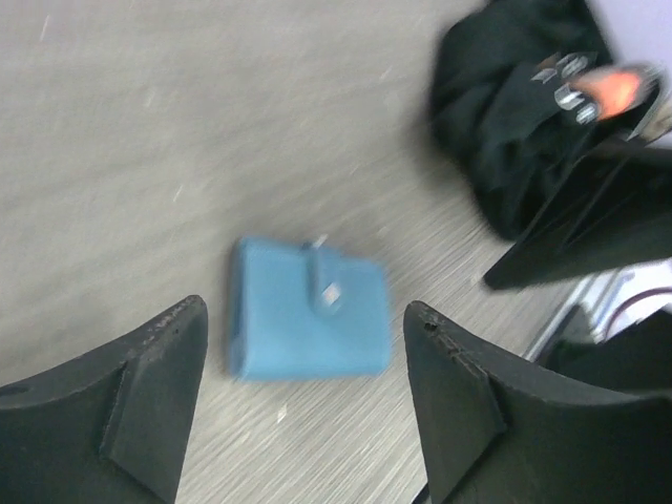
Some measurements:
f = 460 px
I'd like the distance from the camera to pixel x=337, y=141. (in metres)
Somewhere near 0.326 metres.
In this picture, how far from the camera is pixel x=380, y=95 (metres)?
0.368 metres from the camera.
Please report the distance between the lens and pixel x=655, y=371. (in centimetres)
About 22.6 centimetres from the camera.
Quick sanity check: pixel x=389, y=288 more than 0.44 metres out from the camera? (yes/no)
no
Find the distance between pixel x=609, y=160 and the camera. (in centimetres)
About 20.4 centimetres.
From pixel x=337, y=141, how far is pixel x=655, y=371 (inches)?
About 9.0 inches, straight-line.
